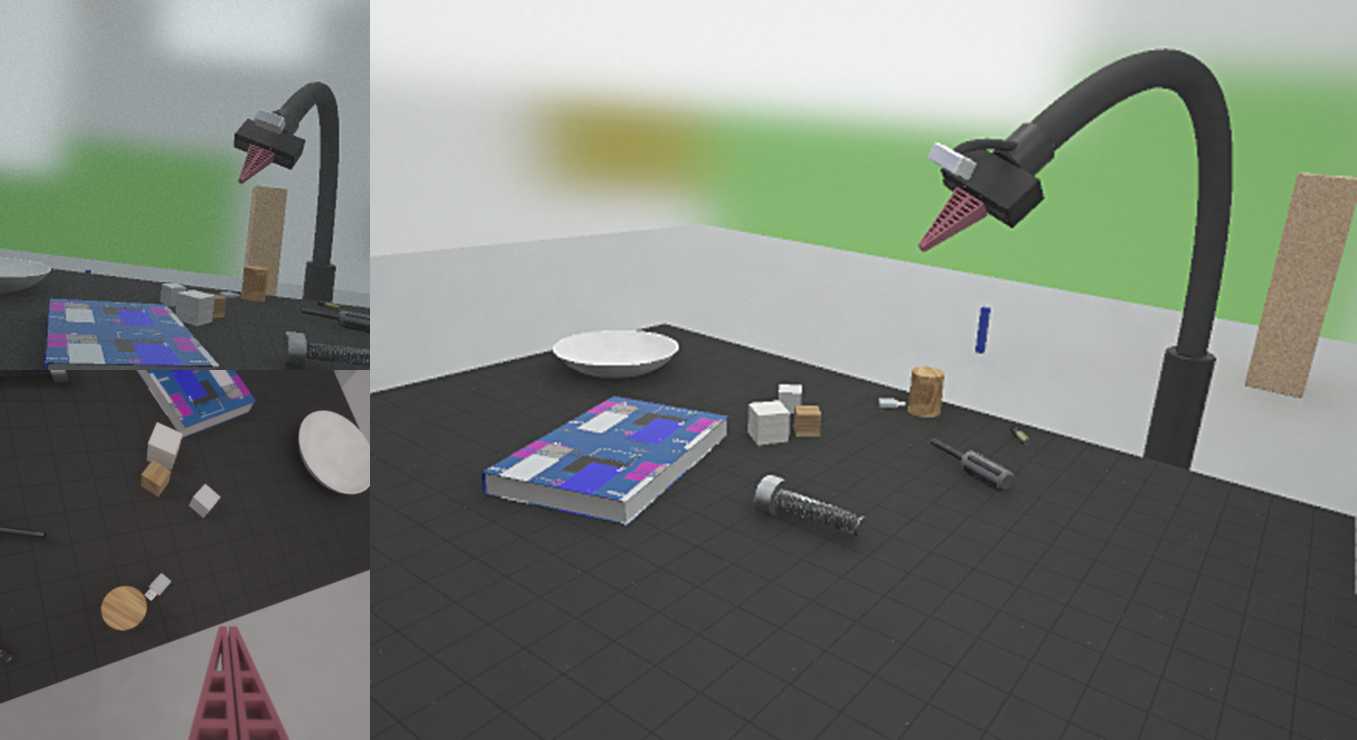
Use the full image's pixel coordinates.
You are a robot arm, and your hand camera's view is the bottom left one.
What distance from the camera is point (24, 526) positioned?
0.32m

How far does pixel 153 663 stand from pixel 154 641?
2.205 feet

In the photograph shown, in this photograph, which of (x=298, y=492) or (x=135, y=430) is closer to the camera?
(x=135, y=430)

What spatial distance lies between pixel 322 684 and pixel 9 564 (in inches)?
49.46

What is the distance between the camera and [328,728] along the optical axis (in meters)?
0.98

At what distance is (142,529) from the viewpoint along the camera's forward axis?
0.34 m

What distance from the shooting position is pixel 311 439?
45.3cm

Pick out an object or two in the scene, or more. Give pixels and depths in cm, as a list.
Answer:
- cube [155,478]: 33.4 cm
- block [204,500]: 34.2 cm
- USB stick [157,586]: 32.1 cm
- bowl [336,453]: 46.3 cm
- cylinder [123,607]: 25.8 cm

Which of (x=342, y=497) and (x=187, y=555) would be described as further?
(x=342, y=497)

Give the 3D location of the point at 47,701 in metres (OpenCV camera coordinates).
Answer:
(-0.455, 0.487, 0.821)

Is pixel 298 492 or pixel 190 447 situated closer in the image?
pixel 190 447

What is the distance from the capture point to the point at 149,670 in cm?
89.8

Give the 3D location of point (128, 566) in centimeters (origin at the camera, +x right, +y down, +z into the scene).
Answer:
(-7.7, 1.7, 32.8)

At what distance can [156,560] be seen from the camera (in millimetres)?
338

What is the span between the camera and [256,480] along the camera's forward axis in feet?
1.34

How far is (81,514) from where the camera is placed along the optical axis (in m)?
0.33

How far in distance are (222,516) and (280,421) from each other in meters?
0.26

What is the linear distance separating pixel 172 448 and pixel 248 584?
9.19 inches
